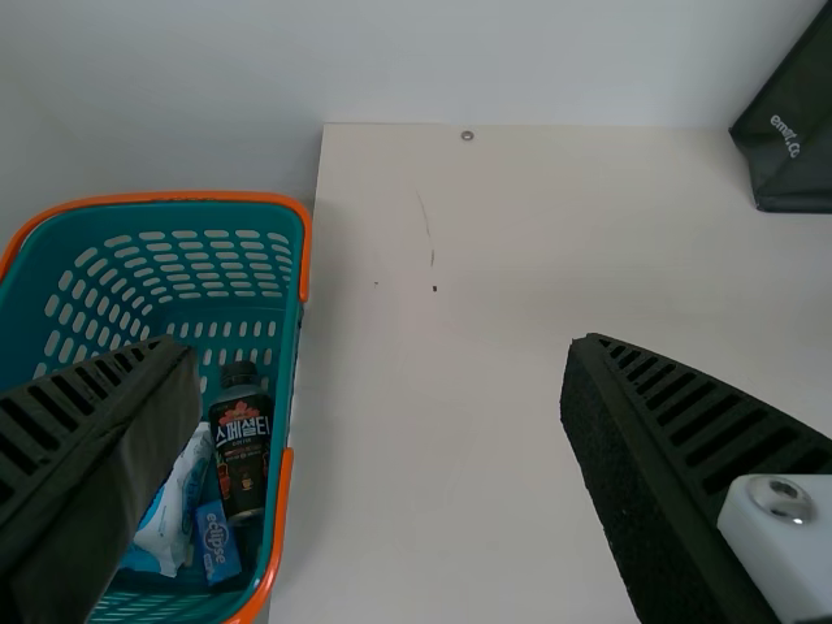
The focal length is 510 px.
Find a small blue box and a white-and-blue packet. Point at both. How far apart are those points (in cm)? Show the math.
Small blue box: at (216, 544), depth: about 50.1 cm
White-and-blue packet: at (167, 525), depth: about 48.4 cm
Difference in the image plane: about 4.8 cm
Depth difference = 50.1 - 48.4 = 1.7 cm
Total distance = sqrt(difference in the image plane^2 + depth difference^2) = sqrt(4.8^2 + 1.7^2) = 5.1 cm
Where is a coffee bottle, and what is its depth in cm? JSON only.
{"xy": [243, 449], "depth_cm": 49.9}
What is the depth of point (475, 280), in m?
0.506
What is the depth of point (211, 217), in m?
0.516
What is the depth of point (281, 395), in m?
0.396
